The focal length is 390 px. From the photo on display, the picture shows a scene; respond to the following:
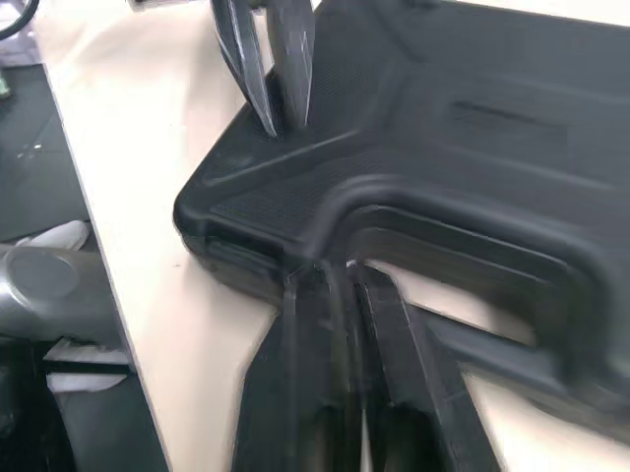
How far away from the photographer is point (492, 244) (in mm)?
134

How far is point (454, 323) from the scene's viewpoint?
132 millimetres

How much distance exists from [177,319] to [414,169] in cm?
12.8

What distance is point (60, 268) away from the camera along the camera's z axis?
351 millimetres

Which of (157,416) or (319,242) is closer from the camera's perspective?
(319,242)

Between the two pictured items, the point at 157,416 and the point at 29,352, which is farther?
the point at 29,352

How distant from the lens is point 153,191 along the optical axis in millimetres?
227

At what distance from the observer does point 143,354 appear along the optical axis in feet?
0.585

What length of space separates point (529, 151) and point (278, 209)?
97mm

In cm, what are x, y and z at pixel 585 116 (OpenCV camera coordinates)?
(10.7, -4.9, 15.3)

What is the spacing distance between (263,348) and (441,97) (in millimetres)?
140

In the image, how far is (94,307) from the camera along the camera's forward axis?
35.6 centimetres

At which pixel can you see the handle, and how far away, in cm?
[462, 221], 13.5 cm

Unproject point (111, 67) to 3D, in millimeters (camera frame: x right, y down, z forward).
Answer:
(-157, -130, 292)

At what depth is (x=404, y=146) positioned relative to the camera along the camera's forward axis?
0.151 meters

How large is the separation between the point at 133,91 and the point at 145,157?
0.223 feet

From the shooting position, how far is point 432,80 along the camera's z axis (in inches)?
6.72
